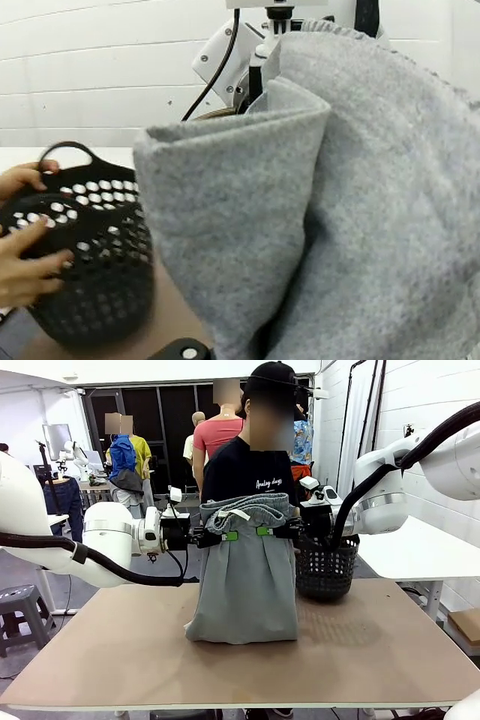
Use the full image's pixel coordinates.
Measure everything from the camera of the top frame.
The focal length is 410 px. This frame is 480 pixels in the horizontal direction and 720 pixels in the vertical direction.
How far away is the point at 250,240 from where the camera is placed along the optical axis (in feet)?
0.254

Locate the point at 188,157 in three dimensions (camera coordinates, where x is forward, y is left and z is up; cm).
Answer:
(6.9, 0.9, 0.4)

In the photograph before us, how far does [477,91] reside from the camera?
1547 mm

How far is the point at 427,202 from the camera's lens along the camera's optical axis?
0.227 ft

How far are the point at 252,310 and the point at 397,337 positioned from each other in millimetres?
30

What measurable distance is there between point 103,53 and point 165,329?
145.2 cm

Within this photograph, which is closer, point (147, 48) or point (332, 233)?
point (332, 233)

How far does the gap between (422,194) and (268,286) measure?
3.5cm

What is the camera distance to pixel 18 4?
1692 mm

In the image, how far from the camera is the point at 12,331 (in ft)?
5.653

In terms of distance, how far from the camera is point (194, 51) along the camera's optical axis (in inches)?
64.43

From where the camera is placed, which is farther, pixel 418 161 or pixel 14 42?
pixel 14 42

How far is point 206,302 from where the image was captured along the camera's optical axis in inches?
3.16

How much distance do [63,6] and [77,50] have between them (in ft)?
0.751

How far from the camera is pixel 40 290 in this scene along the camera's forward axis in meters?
0.433

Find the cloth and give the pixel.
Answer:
[389,235]

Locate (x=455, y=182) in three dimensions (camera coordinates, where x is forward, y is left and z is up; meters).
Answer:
(0.067, -0.039, -0.001)

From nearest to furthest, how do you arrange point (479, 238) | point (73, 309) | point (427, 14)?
point (479, 238)
point (73, 309)
point (427, 14)
